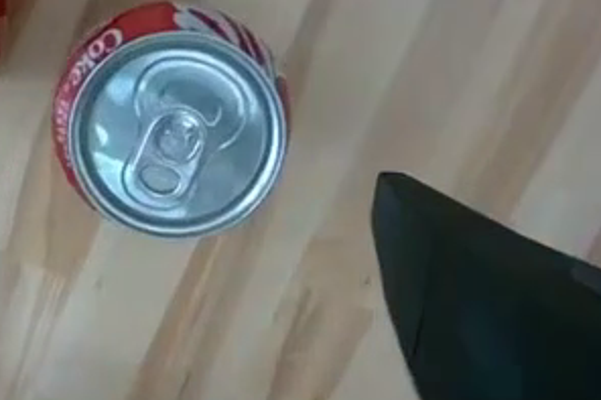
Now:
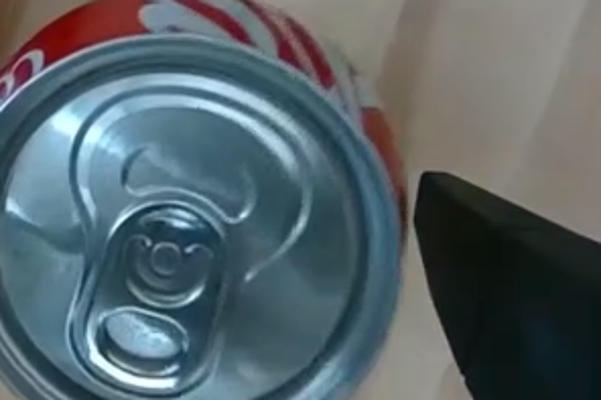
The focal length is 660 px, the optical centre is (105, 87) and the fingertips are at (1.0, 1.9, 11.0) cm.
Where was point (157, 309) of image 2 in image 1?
[168, 166]
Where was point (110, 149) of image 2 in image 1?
[153, 85]
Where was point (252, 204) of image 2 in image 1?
[220, 117]
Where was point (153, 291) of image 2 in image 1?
[167, 157]
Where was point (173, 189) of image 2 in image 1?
[183, 106]
